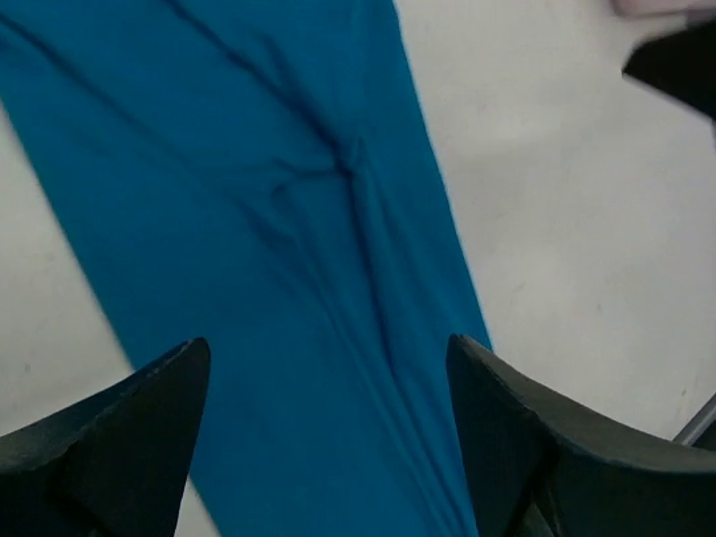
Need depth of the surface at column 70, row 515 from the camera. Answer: Roughly 75 mm.
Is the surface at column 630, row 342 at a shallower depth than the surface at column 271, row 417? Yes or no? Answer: no
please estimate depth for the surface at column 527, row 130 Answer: 419 mm from the camera.
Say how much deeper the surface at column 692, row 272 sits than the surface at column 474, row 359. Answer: I'd say 433 mm.
